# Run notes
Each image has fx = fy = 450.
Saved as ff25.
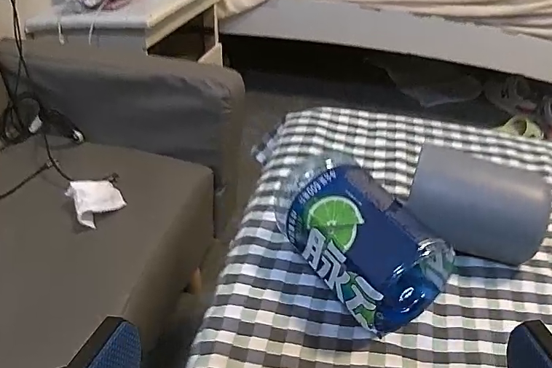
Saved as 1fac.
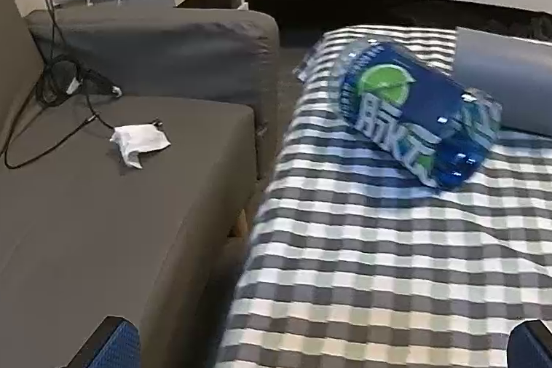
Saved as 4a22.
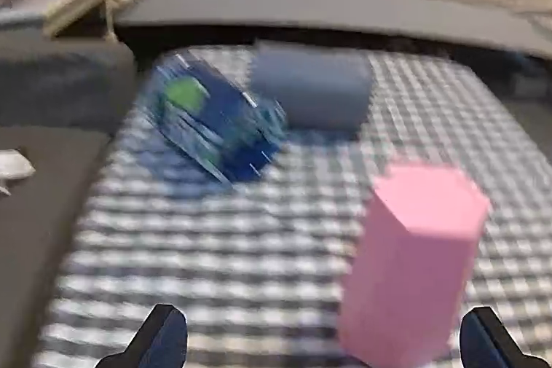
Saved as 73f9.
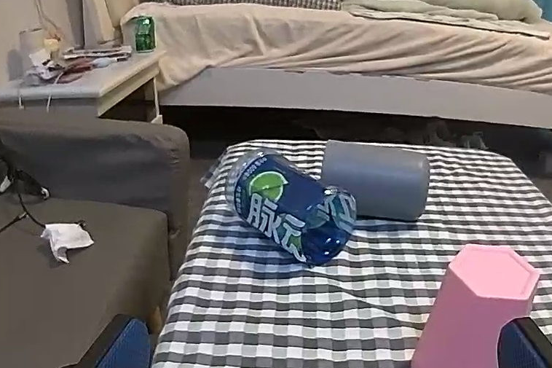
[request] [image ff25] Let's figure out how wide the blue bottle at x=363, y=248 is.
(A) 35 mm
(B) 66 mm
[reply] (B) 66 mm
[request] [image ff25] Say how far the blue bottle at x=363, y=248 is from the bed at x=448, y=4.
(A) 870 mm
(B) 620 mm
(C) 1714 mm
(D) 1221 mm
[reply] (D) 1221 mm
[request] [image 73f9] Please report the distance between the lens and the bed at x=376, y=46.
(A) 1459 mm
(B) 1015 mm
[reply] (A) 1459 mm
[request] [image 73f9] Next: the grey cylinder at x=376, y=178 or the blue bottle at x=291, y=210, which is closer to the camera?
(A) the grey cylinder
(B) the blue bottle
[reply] (B) the blue bottle
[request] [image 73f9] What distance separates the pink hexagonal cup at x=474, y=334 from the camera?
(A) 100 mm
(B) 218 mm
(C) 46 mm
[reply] (B) 218 mm
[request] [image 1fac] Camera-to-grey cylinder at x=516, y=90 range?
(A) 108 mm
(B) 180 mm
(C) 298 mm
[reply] (C) 298 mm
